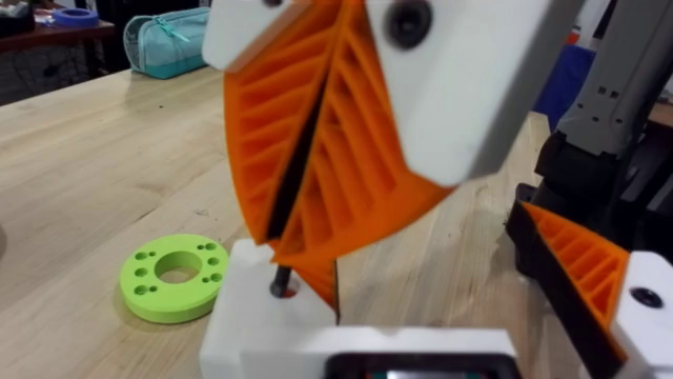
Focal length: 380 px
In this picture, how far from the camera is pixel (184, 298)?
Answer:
28.6 centimeters
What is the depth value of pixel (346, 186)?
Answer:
11.4 centimeters
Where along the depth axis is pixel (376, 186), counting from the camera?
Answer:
10.7 centimeters
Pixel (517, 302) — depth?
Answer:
36.3 centimeters
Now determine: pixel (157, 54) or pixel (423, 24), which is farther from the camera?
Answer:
Pixel (157, 54)
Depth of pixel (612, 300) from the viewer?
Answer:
12.8 centimeters
